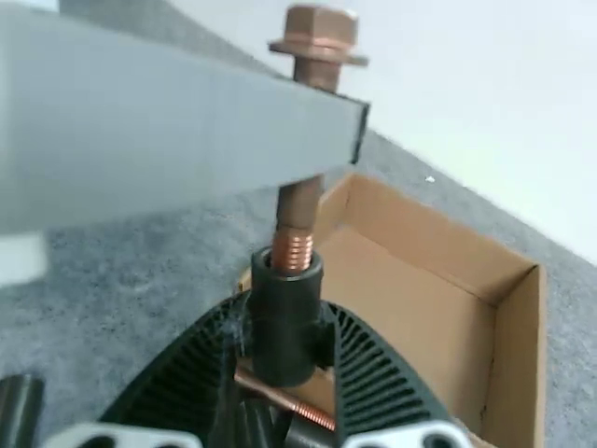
How far is the dark sleeve near (13,403) away from point (229,390)?
a) 0.083 m b) 0.210 m c) 0.132 m
-> c) 0.132 m
From the black sleeve near (284,317), how far is point (558,161)?
a) 0.090 m b) 0.389 m c) 0.043 m d) 0.187 m
-> b) 0.389 m
In this image, which is closer: the dark sleeve near (13,403) or the black sleeve near (284,317)?
a) the dark sleeve b) the black sleeve
-> b) the black sleeve
Does point (229,390) or point (551,376) sit farther from the camera?
a) point (229,390) b) point (551,376)
-> b) point (551,376)
Guess how far point (558,161) is from the lens.
a) 0.141 m b) 0.400 m c) 0.238 m d) 0.673 m
-> b) 0.400 m
If I'm looking through this camera, how far away is point (447,406)?
a) 0.861 m b) 0.457 m c) 0.242 m
-> c) 0.242 m
Is point (314,383) at less than 0.3 m from the camera?
a) No b) Yes
-> b) Yes
